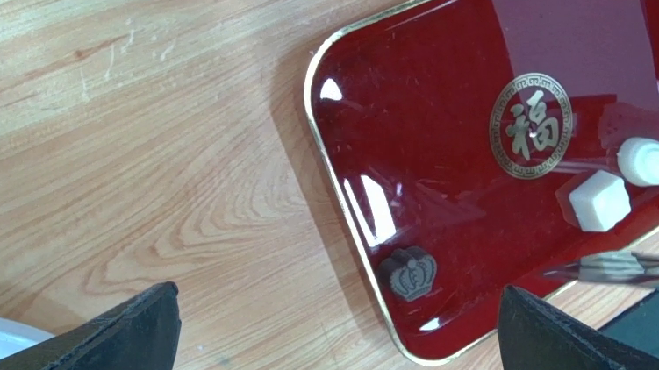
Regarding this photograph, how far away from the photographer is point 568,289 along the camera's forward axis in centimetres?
33.3

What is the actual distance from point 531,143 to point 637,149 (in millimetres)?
71

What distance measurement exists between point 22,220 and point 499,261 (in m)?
0.229

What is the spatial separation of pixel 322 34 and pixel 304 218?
8.2 cm

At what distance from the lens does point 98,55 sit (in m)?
0.223

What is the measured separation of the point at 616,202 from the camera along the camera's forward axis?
12.23 inches

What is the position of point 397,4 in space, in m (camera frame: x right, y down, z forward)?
(0.031, -0.082, 0.266)

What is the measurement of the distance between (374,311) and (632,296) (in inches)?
7.27

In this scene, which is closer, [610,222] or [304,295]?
[304,295]

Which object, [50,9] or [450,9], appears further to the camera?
[450,9]

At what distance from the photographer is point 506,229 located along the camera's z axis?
0.998ft

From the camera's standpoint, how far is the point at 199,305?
0.249 meters

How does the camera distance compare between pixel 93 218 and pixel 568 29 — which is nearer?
pixel 93 218

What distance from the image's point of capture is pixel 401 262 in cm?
26.8

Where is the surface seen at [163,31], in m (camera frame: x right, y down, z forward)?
(-0.065, -0.060, 0.230)

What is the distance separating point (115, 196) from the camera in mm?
231

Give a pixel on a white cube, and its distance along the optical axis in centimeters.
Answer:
(599, 199), 30.5 centimeters

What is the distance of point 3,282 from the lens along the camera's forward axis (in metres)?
0.219
